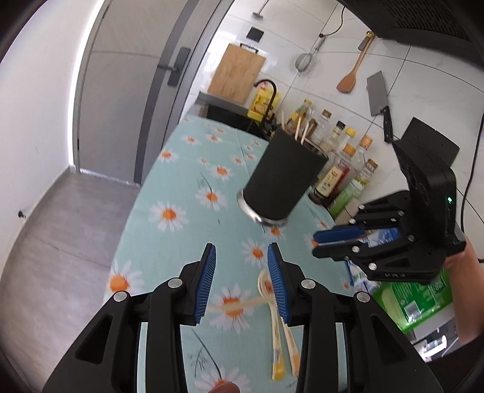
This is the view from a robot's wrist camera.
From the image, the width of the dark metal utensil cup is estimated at 9.9cm.
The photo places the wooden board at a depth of 93.9cm.
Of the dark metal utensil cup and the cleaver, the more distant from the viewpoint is the cleaver.
